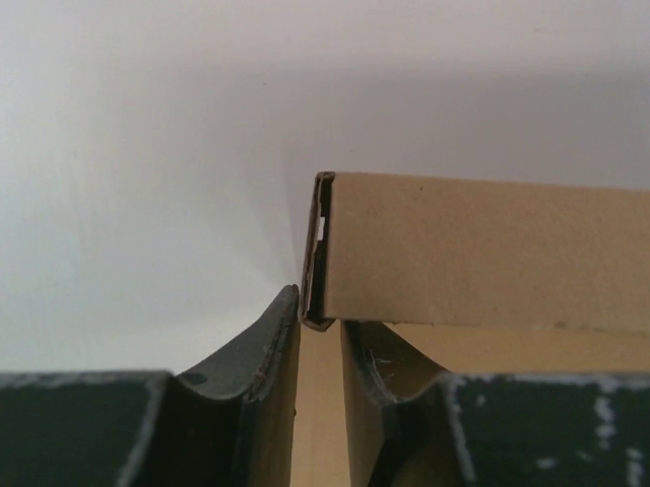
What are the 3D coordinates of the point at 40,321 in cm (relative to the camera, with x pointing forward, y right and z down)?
(21.2, -14.0, 3.8)

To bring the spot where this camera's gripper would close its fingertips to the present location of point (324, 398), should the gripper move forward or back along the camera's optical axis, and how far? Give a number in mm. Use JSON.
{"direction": "forward", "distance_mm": 66}

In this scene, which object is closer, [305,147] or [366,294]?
[366,294]

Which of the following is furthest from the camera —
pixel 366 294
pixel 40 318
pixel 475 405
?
pixel 40 318

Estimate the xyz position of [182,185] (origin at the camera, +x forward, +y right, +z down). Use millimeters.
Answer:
(217, -71, -29)

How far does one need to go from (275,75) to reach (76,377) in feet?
0.688

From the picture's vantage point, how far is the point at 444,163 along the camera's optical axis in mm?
222

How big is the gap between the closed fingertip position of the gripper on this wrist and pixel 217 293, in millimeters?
84

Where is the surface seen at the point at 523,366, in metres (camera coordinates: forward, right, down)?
(0.220, 0.101, 0.063)

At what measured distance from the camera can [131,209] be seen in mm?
215

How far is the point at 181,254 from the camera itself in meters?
0.215

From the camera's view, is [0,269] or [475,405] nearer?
[475,405]

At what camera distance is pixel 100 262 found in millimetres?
214

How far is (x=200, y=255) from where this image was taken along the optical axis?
216 mm

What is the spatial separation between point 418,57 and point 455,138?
0.046 metres

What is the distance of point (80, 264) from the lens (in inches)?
8.40

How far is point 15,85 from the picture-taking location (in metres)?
0.216

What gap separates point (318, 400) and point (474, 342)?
0.083 metres

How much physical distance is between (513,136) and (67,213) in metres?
0.228

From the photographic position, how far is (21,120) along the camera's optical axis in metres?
0.215

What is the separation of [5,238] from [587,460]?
25.4 cm

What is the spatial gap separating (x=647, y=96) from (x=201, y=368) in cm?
26.2

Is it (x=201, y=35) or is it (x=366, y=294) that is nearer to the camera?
(x=366, y=294)

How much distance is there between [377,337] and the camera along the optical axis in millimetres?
97

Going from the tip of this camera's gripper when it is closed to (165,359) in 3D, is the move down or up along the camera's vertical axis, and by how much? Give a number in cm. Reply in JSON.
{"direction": "down", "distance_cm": 3.9}

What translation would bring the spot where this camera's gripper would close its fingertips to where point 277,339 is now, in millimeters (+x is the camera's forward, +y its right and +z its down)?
(-53, -9, 3)

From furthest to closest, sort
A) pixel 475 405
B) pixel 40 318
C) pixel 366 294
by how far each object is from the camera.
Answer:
pixel 40 318, pixel 366 294, pixel 475 405
